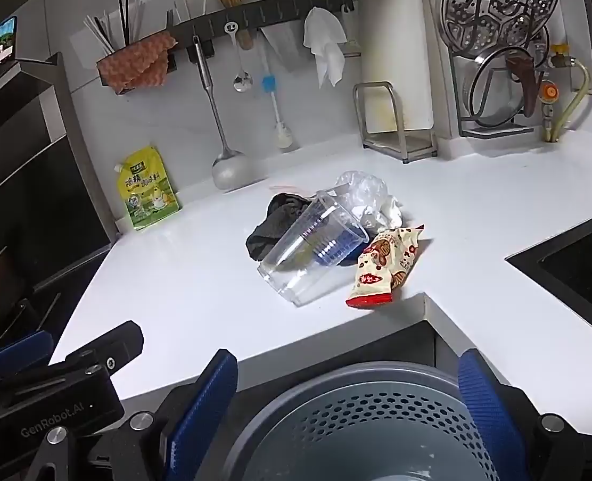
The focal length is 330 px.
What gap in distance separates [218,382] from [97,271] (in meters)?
0.645

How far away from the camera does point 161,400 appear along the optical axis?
0.266m

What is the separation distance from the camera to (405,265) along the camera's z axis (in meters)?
0.305

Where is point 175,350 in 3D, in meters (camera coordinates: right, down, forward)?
(-0.125, 0.107, 0.304)

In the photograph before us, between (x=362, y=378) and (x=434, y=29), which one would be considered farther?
(x=434, y=29)

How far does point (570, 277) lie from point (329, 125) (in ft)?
2.162

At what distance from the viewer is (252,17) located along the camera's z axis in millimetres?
606

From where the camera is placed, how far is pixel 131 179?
0.725m

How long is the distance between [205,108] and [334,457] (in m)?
0.738

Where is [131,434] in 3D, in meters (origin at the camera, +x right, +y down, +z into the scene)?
(-0.047, 0.049, 0.068)

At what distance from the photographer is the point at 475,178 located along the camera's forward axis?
477 mm

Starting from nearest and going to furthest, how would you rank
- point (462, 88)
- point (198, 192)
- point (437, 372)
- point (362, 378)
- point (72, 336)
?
point (437, 372), point (362, 378), point (72, 336), point (462, 88), point (198, 192)

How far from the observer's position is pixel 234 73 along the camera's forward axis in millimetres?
690

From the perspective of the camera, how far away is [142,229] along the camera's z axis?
0.741 metres

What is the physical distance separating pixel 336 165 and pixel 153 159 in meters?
0.441

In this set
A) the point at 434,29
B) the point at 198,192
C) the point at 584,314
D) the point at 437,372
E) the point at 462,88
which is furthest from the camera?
the point at 198,192

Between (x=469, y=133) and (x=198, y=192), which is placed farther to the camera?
(x=198, y=192)

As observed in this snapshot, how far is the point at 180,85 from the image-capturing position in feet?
2.234

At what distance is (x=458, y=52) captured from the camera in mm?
493

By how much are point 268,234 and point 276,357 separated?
137 mm

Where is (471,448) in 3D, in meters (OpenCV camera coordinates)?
(0.170, 0.207, 0.242)

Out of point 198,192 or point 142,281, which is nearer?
point 142,281

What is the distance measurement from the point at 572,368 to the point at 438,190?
355 mm
